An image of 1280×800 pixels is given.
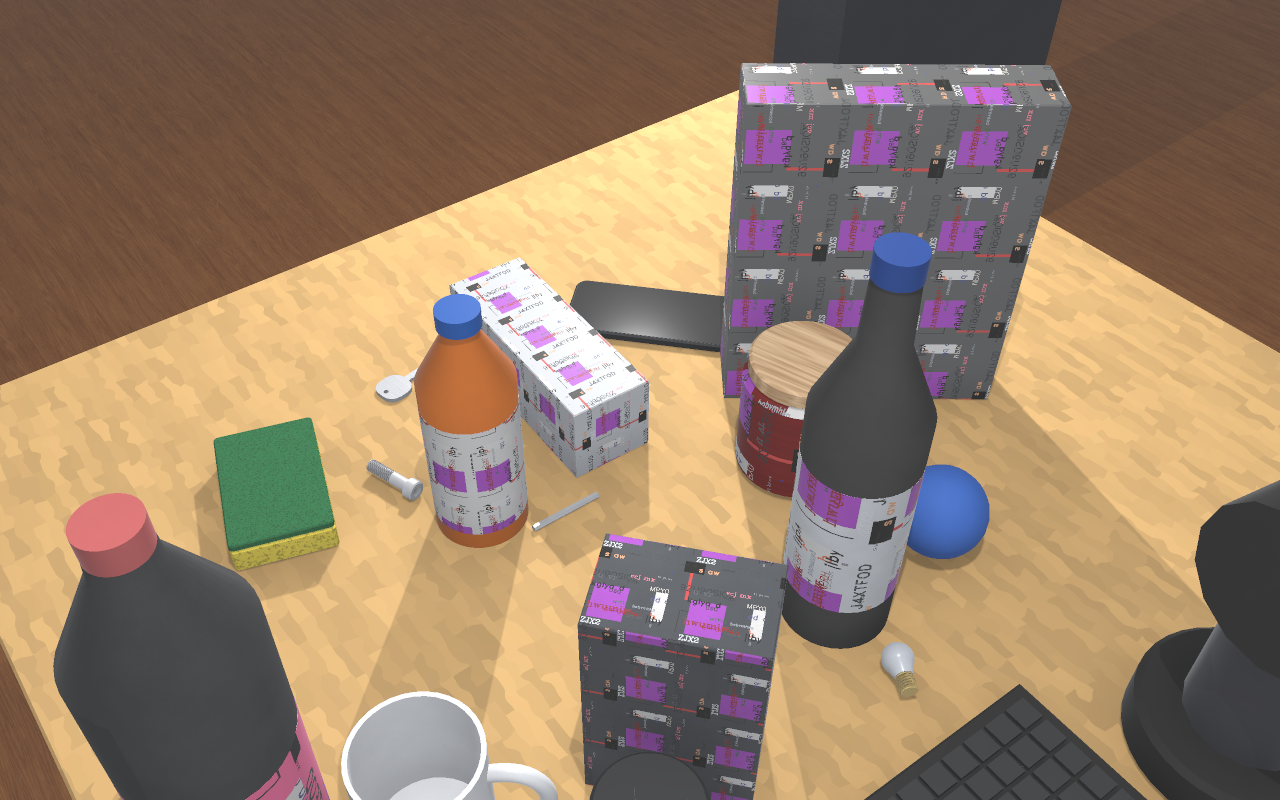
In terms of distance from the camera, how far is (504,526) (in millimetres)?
849

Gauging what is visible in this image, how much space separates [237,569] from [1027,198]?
0.614 metres

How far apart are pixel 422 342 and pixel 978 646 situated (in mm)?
515

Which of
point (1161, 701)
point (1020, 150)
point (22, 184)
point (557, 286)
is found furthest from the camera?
point (22, 184)

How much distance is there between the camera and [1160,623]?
0.812 meters

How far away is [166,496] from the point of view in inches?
35.01

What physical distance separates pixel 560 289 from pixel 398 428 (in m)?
0.215

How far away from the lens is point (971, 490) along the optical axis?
32.09 inches

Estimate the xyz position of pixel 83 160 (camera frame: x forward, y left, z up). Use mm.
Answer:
(2728, 1276, 549)

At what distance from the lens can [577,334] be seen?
3.037ft

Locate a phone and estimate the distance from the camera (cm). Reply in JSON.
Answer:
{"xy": [651, 315], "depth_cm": 103.4}

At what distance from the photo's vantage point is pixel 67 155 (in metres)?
2.743

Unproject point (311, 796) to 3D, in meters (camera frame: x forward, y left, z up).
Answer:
(0.604, 0.167, -0.201)

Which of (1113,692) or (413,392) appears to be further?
(413,392)

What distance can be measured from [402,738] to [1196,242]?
233.1 centimetres

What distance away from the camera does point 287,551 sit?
84.0 centimetres

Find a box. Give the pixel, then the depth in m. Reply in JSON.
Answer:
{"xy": [679, 659], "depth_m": 0.612}

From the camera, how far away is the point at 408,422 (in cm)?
94.8

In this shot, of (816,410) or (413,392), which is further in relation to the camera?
(413,392)
